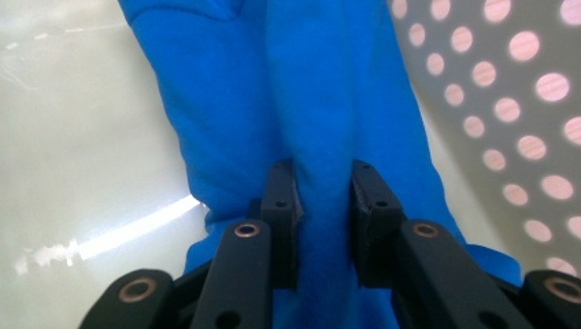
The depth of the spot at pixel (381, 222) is three inches.
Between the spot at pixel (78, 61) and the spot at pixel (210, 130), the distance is three inches.
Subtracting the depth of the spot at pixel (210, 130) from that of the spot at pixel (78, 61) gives one inch.
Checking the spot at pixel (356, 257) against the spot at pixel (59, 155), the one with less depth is the spot at pixel (356, 257).
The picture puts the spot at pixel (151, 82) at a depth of five inches.
